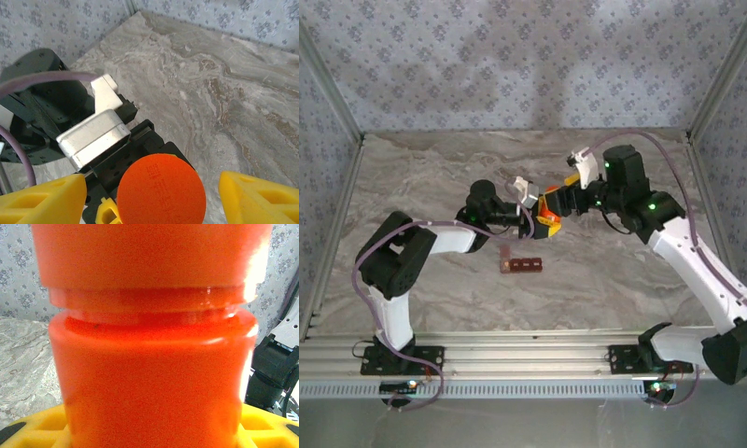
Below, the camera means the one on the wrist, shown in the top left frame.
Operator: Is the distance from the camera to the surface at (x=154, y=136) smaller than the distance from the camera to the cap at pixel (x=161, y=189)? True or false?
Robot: false
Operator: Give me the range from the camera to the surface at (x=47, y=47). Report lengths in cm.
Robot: 65.0
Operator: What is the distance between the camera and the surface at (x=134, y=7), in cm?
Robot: 79.1
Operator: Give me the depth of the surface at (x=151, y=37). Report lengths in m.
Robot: 0.645
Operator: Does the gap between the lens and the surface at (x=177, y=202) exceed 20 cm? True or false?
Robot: false
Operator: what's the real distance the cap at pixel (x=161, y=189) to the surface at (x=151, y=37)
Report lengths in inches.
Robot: 24.6
